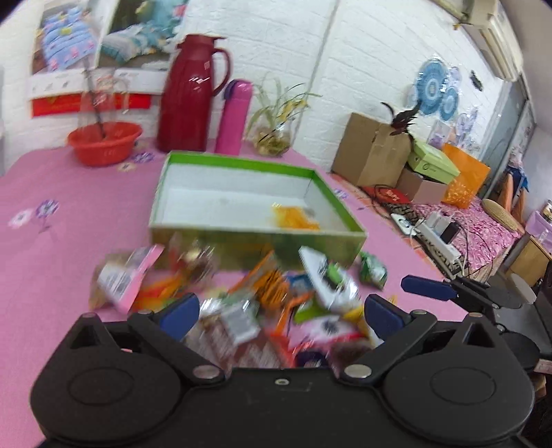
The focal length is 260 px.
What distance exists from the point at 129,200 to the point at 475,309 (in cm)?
49.3

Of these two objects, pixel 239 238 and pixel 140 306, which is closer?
pixel 140 306

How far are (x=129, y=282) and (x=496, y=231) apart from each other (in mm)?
1756

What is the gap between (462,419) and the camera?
0.034 m

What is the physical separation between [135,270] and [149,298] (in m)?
0.039

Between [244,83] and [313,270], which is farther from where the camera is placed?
[244,83]

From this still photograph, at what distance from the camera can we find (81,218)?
0.994 ft

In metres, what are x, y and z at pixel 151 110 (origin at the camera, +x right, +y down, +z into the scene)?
(-0.343, -0.328, 0.554)

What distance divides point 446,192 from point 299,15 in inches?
41.27

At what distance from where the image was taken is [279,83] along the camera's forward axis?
674 millimetres

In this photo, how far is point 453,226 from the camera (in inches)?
27.12

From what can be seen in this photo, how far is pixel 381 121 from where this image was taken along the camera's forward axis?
3.080ft

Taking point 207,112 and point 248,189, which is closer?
point 248,189

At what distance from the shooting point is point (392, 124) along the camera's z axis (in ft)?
2.671

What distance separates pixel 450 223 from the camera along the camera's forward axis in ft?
2.273

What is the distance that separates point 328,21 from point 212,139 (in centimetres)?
53.0

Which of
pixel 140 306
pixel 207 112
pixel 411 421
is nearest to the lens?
pixel 411 421

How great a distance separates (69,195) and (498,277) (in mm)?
2844

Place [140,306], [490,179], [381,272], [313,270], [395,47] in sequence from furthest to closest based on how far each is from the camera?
[490,179] → [395,47] → [381,272] → [313,270] → [140,306]

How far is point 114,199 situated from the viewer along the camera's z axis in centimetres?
36.2

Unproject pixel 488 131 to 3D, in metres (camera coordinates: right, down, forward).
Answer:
(1.659, -0.839, 1.443)

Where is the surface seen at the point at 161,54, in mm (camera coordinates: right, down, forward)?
(-292, -440, 456)

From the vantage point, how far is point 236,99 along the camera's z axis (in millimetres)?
509
